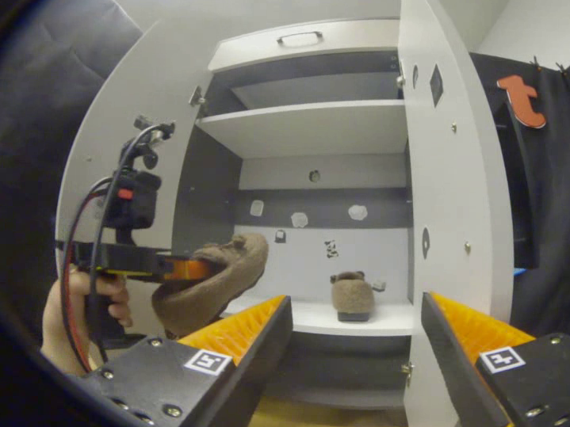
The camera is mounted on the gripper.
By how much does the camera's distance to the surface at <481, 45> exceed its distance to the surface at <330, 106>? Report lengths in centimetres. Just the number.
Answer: 77.4
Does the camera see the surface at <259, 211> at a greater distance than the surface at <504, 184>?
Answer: yes
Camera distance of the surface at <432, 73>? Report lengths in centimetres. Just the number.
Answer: 18.0
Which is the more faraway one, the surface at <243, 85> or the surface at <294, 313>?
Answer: surface at <243, 85>
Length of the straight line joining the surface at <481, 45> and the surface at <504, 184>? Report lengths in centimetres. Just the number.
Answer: 248.4
